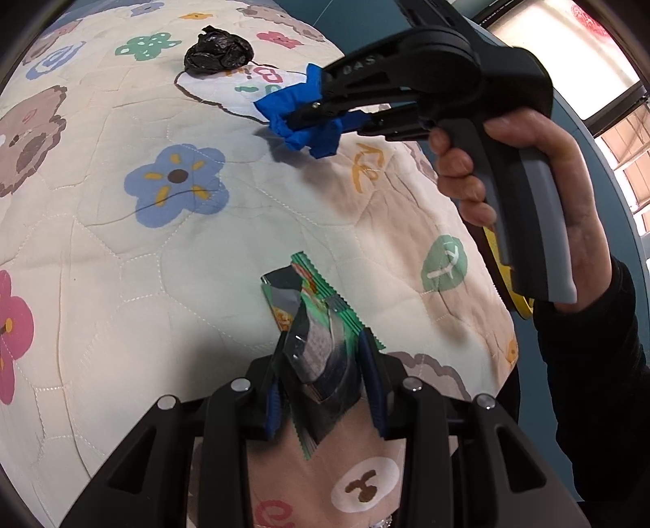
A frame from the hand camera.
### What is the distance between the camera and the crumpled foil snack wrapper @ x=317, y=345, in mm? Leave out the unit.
93

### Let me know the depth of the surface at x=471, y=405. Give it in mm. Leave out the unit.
64

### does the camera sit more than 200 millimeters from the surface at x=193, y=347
No.

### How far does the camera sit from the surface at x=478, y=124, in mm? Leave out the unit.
100

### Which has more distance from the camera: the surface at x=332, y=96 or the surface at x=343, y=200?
surface at x=343, y=200

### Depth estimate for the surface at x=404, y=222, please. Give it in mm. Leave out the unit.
224

